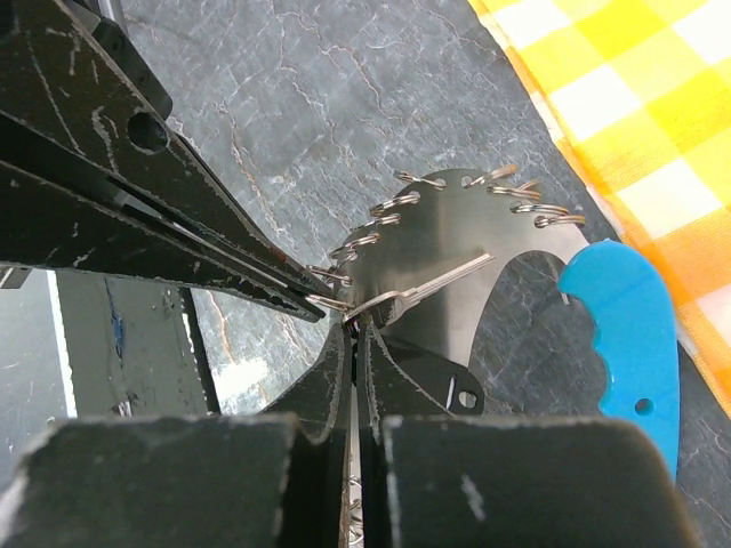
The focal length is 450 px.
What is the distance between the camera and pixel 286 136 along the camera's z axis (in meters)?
0.267

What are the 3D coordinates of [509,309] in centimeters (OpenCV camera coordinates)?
(6.4, 1.5, 19.6)

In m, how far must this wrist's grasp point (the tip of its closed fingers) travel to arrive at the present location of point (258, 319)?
0.123

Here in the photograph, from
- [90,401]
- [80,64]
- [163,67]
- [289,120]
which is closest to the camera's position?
[80,64]

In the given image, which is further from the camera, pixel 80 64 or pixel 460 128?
pixel 460 128

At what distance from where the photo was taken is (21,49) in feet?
0.228

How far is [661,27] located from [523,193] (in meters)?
0.105

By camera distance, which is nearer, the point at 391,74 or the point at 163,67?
the point at 391,74

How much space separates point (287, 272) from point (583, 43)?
0.538 feet

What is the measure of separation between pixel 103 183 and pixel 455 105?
0.577 feet

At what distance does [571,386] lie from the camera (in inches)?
7.14

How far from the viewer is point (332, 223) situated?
0.800 ft

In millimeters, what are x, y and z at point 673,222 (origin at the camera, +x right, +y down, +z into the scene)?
(117, -20, 168)

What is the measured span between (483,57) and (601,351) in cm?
15.1

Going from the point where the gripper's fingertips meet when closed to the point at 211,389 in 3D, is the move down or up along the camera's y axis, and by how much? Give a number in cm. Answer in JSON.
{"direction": "down", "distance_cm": 4.7}

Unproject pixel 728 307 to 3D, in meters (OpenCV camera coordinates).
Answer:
(0.129, 0.012, 0.156)

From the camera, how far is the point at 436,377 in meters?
0.146

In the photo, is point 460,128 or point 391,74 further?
point 391,74

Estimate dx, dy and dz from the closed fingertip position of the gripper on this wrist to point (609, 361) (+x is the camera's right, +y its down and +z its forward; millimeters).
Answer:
(86, 9, 3)

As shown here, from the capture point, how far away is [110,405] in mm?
296

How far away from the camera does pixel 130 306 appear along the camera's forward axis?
303 mm

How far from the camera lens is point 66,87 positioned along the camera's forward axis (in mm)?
77

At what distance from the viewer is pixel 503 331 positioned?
0.196m

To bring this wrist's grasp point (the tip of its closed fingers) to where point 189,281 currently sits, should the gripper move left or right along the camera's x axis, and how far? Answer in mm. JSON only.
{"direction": "left", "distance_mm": 42}

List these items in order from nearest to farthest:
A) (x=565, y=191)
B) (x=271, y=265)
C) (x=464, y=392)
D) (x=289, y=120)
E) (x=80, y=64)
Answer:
(x=80, y=64), (x=271, y=265), (x=464, y=392), (x=565, y=191), (x=289, y=120)

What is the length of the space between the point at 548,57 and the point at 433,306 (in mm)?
129
